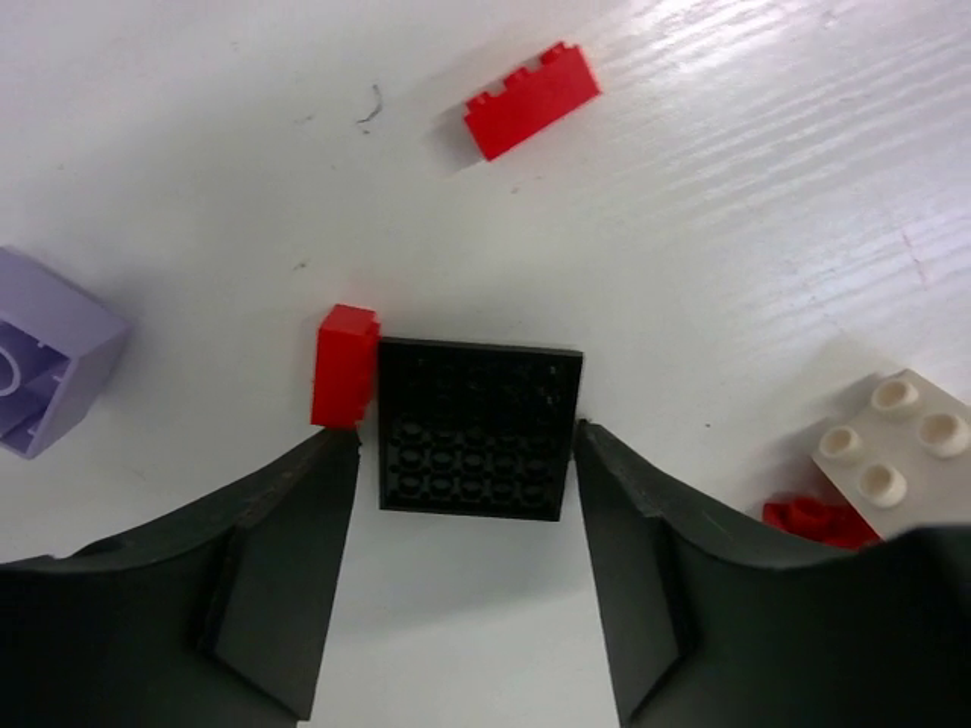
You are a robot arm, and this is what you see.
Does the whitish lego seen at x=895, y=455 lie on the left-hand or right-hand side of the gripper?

right

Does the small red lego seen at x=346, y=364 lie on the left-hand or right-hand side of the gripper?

left

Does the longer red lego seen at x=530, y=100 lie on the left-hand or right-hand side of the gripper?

right

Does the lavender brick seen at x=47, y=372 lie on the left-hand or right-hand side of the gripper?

left

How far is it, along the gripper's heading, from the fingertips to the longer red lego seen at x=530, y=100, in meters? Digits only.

0.022

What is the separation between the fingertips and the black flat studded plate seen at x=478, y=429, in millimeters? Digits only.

5

